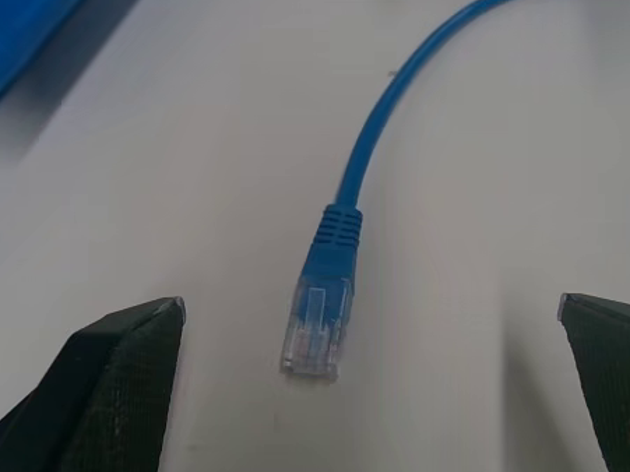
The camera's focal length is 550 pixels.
* **depth gap point column 74, row 106 vs point column 354, row 370 (inches):** 2.3
* **closest between point column 414, row 326 and point column 111, row 92:** point column 414, row 326
* **point column 345, row 267 depth (inches):** 4.6
* **point column 312, row 235 camera distance (inches):** 5.3
* **range point column 185, row 259 to point column 111, row 92 (inches):** 2.9
* **camera range to point column 185, row 259 (inches):** 5.2
